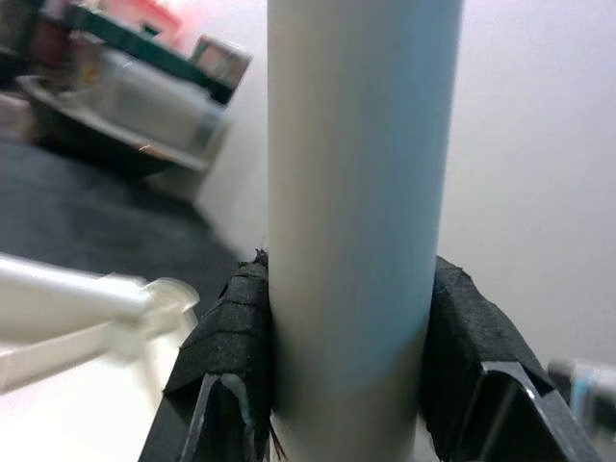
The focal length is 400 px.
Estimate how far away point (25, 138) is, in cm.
89.8
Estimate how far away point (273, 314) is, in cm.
7.3
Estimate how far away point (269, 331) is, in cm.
7.5
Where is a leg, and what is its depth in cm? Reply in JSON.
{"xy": [355, 193], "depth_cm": 6.0}
